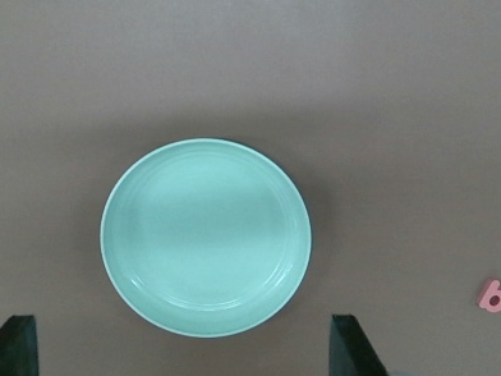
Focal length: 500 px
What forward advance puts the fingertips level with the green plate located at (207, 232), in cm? 31.7 centimeters
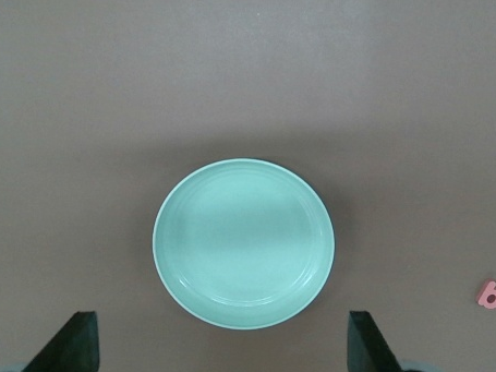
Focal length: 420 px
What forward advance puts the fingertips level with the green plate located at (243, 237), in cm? 31.2 centimeters
